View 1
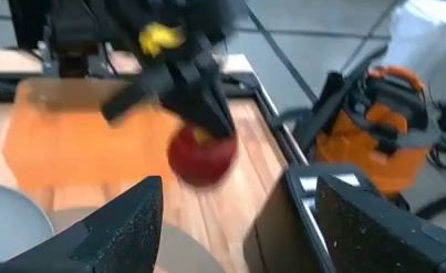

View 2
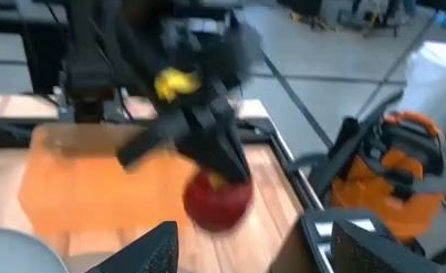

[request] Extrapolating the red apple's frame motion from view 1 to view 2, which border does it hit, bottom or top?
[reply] bottom
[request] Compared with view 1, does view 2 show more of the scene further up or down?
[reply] up
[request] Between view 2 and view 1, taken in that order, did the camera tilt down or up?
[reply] down
